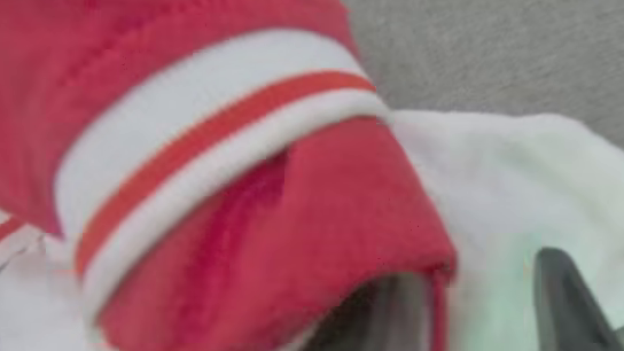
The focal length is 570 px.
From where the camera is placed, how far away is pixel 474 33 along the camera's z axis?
0.594ft

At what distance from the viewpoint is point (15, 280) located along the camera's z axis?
152 millimetres

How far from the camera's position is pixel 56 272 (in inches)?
5.87

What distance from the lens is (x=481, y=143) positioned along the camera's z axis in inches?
5.44

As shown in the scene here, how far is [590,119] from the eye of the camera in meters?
0.156

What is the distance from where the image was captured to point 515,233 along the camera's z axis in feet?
0.423

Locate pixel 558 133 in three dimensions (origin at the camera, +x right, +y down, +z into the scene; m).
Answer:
(0.061, -0.010, 0.133)

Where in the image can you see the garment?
[174, 20]

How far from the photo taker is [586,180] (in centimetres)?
12.9

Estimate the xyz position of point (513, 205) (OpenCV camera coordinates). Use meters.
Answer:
(0.048, 0.008, 0.132)

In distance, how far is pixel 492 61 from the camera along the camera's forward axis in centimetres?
17.4
